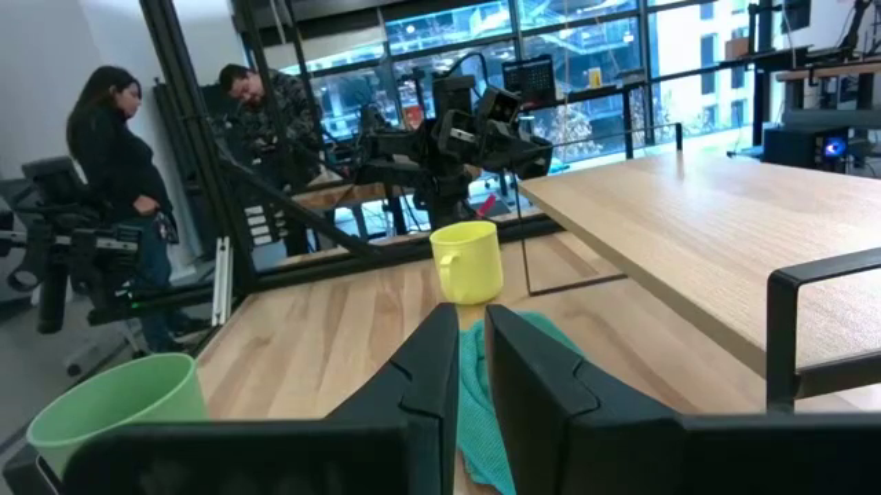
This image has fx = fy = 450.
Moving the green cup horizontally to reach the teal cloth near (x=478, y=435): right or left? Right.
What is the depth of the green cup relative to the yellow mug, as seen from the camera: farther or closer? Closer.
Camera-relative depth: does the yellow mug move closer or farther to get to the teal cloth near (x=478, y=435)? Closer.
Seen in the photo, is the green cup positioned left or right of the yellow mug? Left.
Does the teal cloth near (x=478, y=435) need to move down or up in the image so that it reaches the yellow mug? Up.
